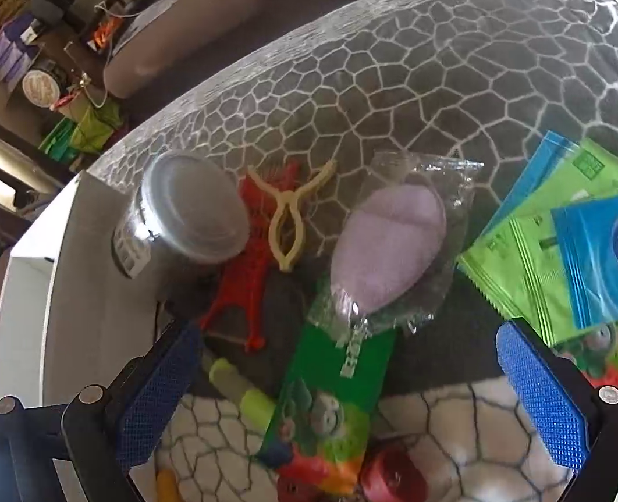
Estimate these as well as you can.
What's the length of the vector from the point at (61,298) to the green snack packet near (335,385)?
Answer: 0.192 metres
Report the depth value at the green snack packet near (335,385).
Answer: 0.179 metres
What's the difference between how far the point at (199,103) is and how far the yellow clip near (291,217) is from the camera?
Answer: 0.166 metres
Please compute the straight-line distance between the red peeler near (248,263) and the yellow clip near (291,217).
Answer: 0.047 metres
